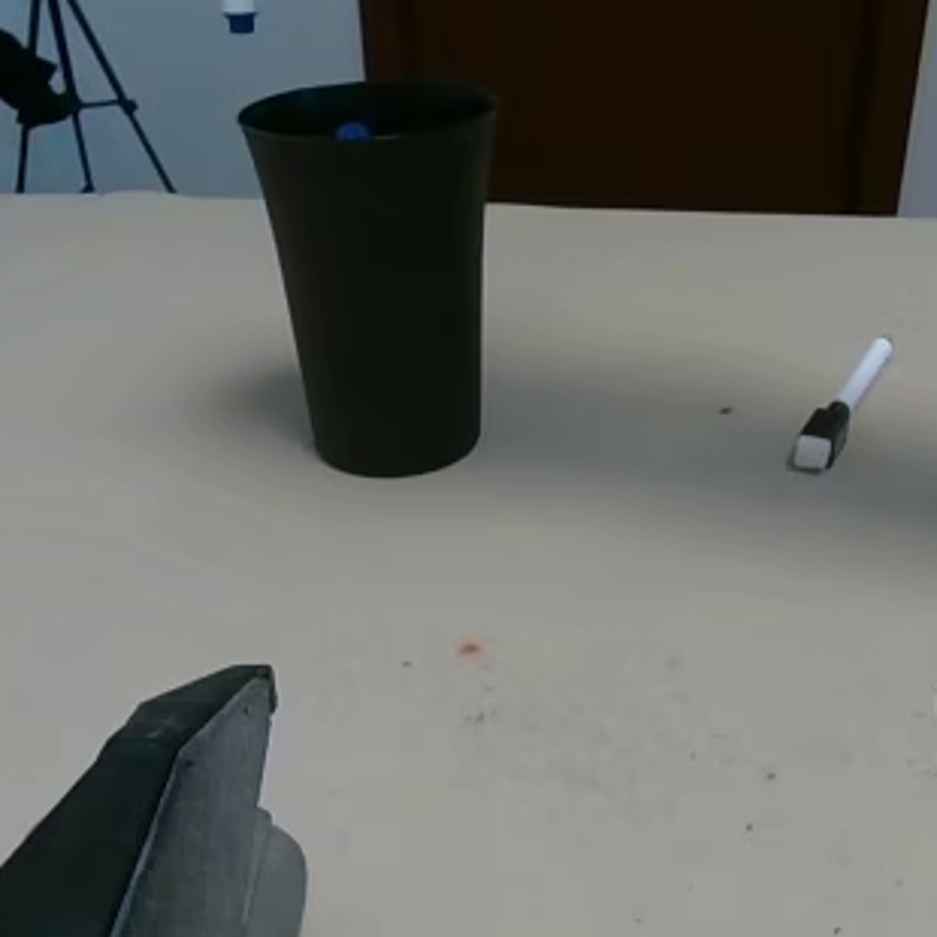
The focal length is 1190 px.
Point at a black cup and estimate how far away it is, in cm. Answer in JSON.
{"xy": [370, 170], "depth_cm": 33.0}
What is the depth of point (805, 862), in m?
0.249
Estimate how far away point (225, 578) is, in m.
0.351
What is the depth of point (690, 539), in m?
0.357
